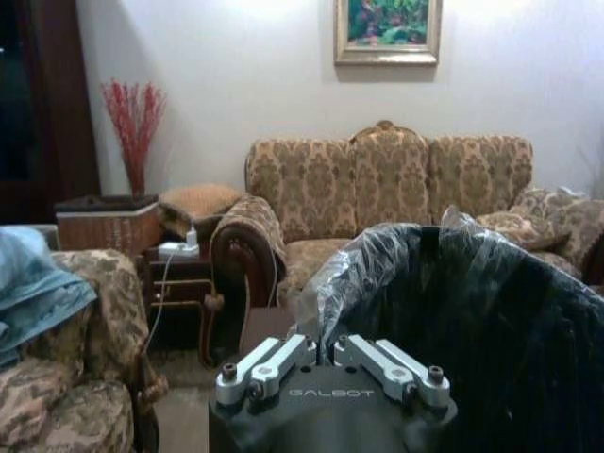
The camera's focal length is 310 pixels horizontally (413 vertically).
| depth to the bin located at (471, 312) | 249mm |
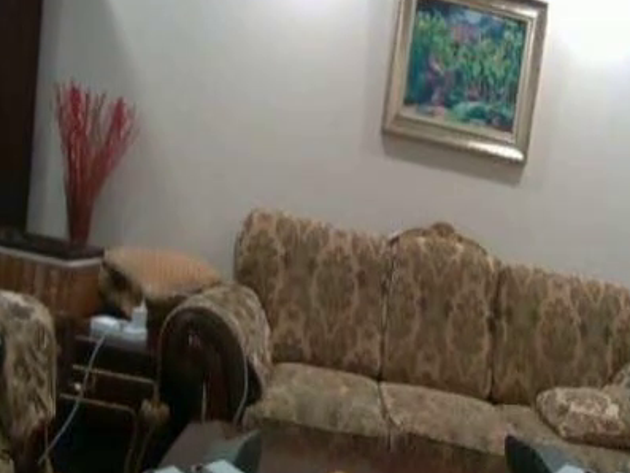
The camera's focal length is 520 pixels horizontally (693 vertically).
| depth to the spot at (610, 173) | 2625mm |
